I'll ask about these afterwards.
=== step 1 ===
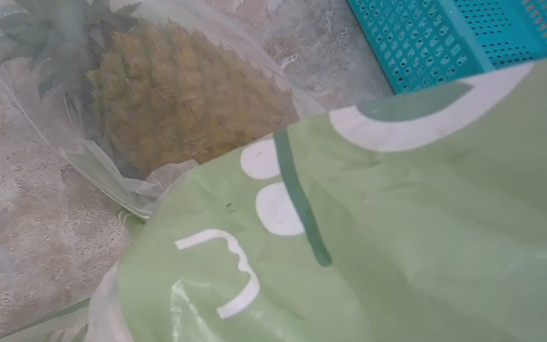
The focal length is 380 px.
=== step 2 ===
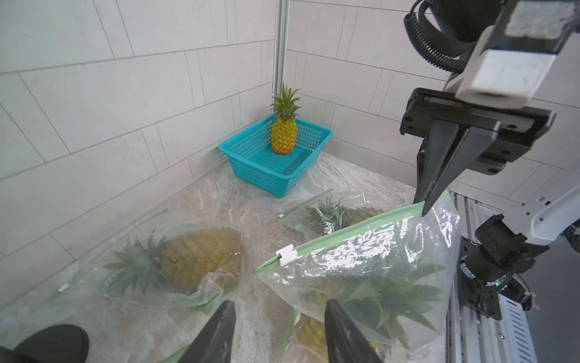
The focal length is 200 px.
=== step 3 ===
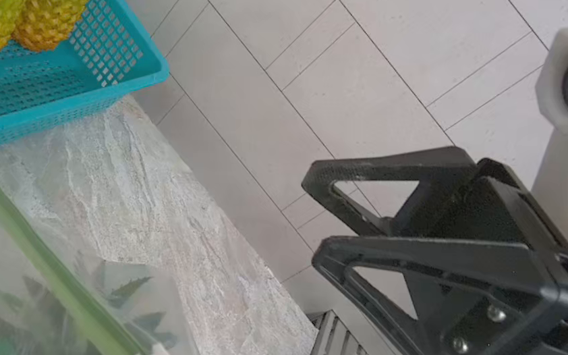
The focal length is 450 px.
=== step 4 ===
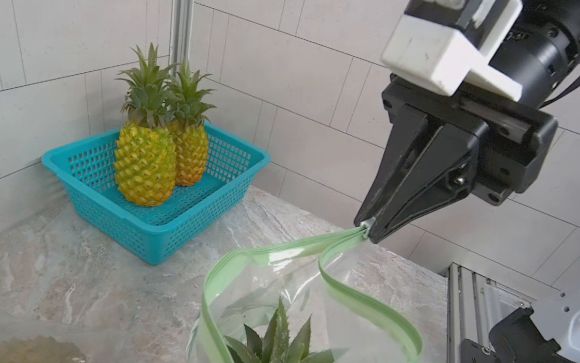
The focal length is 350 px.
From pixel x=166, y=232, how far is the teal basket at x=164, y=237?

~0.9 inches

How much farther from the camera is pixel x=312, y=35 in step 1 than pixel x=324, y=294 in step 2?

10.9 inches

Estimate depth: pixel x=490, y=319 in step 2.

~15.7 inches

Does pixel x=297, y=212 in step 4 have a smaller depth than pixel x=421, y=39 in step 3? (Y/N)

N

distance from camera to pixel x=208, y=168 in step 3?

~28.8 inches

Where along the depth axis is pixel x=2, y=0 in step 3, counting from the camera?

~16.0 inches

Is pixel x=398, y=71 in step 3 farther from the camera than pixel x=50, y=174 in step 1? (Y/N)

Y

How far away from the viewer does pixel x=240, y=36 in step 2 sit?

~23.2 inches

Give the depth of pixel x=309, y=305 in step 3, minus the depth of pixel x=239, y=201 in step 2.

7.6 inches

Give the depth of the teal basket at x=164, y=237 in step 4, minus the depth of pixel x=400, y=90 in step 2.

-6.0 inches

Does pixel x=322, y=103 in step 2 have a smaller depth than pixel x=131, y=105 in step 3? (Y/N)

N

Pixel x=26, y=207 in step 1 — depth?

~9.7 inches

